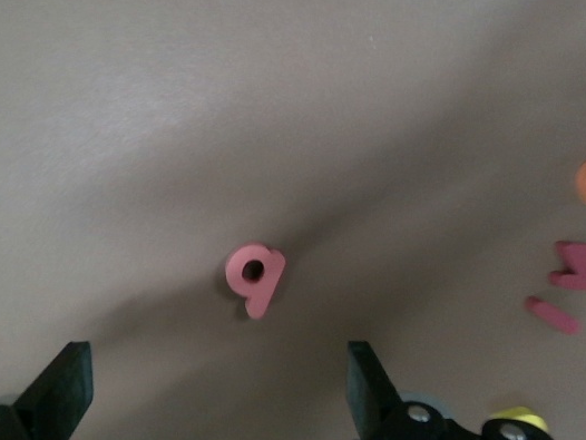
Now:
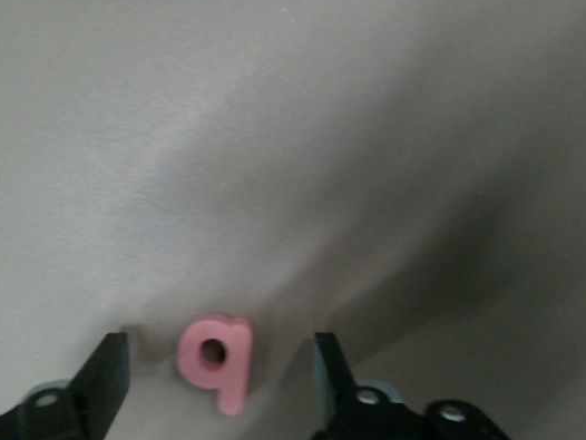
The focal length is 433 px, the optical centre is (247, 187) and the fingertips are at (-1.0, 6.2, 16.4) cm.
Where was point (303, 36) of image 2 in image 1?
[377, 62]
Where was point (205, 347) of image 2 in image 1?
[249, 264]
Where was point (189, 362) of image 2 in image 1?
[234, 273]
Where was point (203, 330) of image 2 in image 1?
[251, 252]
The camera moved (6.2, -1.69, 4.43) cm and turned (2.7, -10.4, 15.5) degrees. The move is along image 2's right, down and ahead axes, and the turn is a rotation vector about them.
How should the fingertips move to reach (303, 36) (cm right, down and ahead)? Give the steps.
In image 1: (377, 62)
Lens distortion: small
Corrected for the turn = (377, 62) rotated by (-2.7, 10.4, -15.5) degrees = (426, 34)
Disparity in x = 426 - 303 = 123 px
Pixels from centre = 426 - 247 = 179 px
Depth = (focal length · move right - pixels from centre · move ahead) / disparity = (433 · 6.2 - 179 · 4.43) / 123 = (2684.6 - 792.97) / 123 = 1891.63 / 123 = 15.4 cm
Right of the camera = (x - centre x) · depth / focal length = (303 - 247) · 15.4 / 433 = 2.0 cm
Down from the camera = (y - centre y) · depth / focal length = (36 - 187) · 15.4 / 433 = -5.4 cm
From the fingertips = (right, down, depth) - fingertips = (2.0, -5.4, 15.4) - (-1.0, 6.2, 16.4) = (3.0, -11.6, -1.0) cm
Would closing now pinch that exact spot? no
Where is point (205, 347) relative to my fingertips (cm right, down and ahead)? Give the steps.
In image 1: (249, 264)
Lens distortion: small
Corrected for the turn = (249, 264) rotated by (-2.7, 10.4, -15.5) degrees = (352, 273)
Disparity in x = 352 - 205 = 147 px
Pixels from centre = 352 - 247 = 105 px
Depth = (focal length · move right - pixels from centre · move ahead) / disparity = (433 · 6.2 - 105 · 4.43) / 147 = (2684.6 - 465.15) / 147 = 2219.45 / 147 = 15.1 cm
Right of the camera = (x - centre x) · depth / focal length = (205 - 247) · 15.1 / 433 = -1.5 cm
Down from the camera = (y - centre y) · depth / focal length = (347 - 187) · 15.1 / 433 = 5.6 cm
From the fingertips = (right, down, depth) - fingertips = (-1.5, 5.6, 15.1) - (-1.0, 6.2, 16.4) = (-0.5, -0.6, -1.3) cm
Would closing now pinch that exact spot? yes
